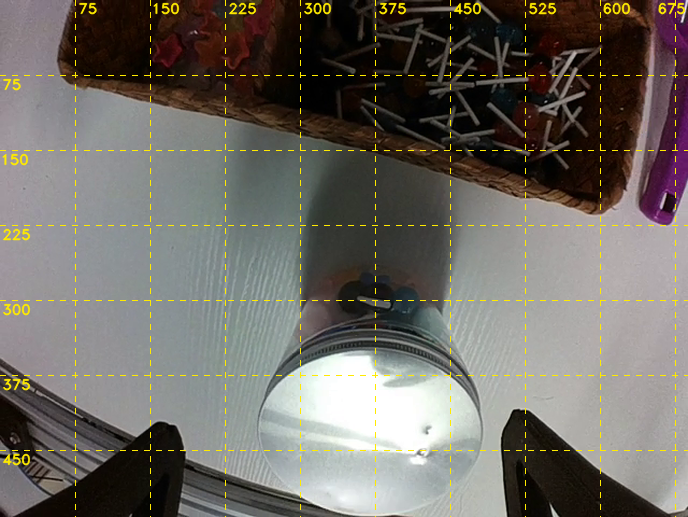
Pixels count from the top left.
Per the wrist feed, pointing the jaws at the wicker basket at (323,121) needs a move up.
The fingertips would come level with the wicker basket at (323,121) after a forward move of 2.7 inches.
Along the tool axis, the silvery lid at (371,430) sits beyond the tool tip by 0.8 inches.
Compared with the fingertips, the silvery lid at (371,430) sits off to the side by 0.5 inches to the right.
